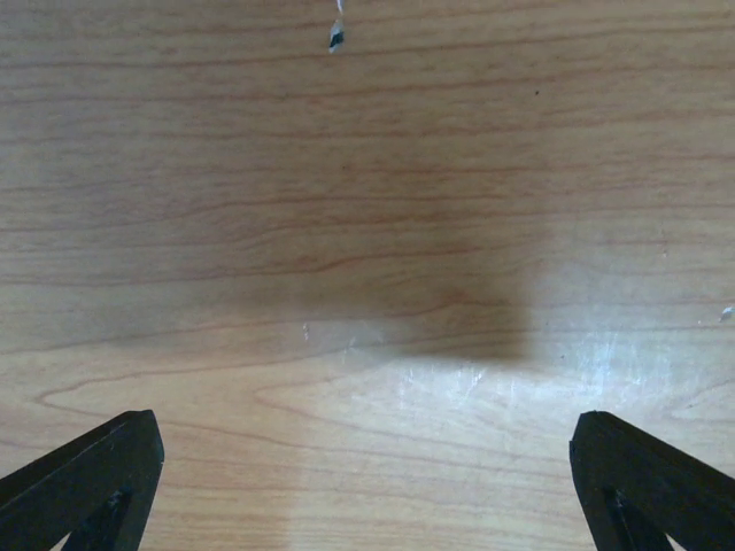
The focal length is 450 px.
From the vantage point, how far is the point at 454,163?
0.102 meters

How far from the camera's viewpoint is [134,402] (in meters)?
0.127

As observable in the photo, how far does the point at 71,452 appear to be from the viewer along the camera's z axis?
72 millimetres

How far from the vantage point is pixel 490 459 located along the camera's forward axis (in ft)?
0.407

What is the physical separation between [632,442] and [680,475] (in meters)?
0.011

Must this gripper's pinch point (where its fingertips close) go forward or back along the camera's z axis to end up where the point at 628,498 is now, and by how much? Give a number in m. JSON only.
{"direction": "back", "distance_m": 0.019}

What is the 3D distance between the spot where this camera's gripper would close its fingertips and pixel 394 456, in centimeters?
3.5

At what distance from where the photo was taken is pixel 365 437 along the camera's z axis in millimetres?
125

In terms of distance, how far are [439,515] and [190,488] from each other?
7.5cm

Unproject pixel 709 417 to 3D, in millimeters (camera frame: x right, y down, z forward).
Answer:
(90, 36, 116)

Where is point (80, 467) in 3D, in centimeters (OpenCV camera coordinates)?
(-4.4, 3.0, 7.0)

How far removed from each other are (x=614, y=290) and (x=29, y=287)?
15.0 cm

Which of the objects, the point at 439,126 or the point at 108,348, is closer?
the point at 439,126

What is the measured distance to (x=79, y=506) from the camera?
7.0 cm

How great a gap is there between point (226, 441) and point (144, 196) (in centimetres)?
7.1

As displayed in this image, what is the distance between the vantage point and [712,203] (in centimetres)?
10.0

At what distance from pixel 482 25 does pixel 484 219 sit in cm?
4.1

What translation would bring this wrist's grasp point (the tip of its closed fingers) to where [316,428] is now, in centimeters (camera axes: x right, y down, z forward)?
(-1.4, 0.8, 3.0)

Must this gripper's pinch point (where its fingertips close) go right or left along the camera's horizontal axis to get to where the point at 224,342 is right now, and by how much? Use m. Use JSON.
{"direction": "left", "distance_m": 0.038}

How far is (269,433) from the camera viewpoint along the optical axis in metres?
0.126

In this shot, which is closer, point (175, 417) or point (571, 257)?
point (571, 257)

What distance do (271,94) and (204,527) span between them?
128 mm

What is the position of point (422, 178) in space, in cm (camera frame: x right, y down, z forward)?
(1.4, -2.3, 10.3)

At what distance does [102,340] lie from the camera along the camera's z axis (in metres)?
0.122
